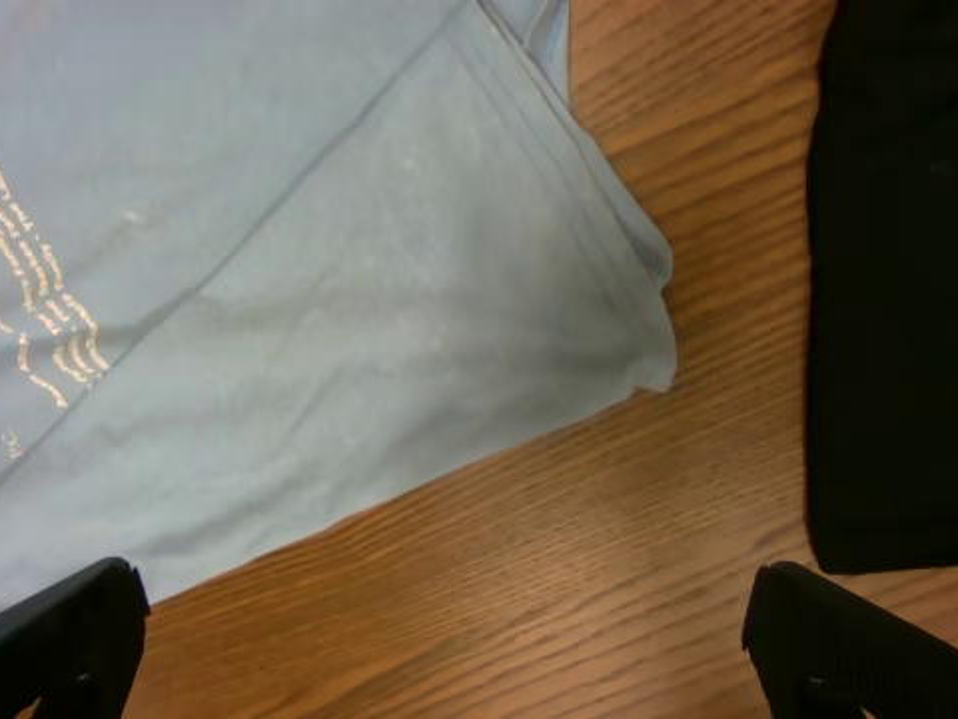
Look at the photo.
Operator: do i go right to grab the black garment at 951,148?
A) Yes
B) No
Robot: A
Operator: do i go right to grab the T-shirt at 240,250?
A) Yes
B) No
Robot: B
Operator: Quick one: depth of the T-shirt at 240,250?
A) 0.26 m
B) 0.44 m
C) 0.16 m
Robot: A
Operator: What is the distance between the camera and the black garment at 951,148?
A) 0.21 m
B) 0.72 m
C) 0.39 m
Robot: A
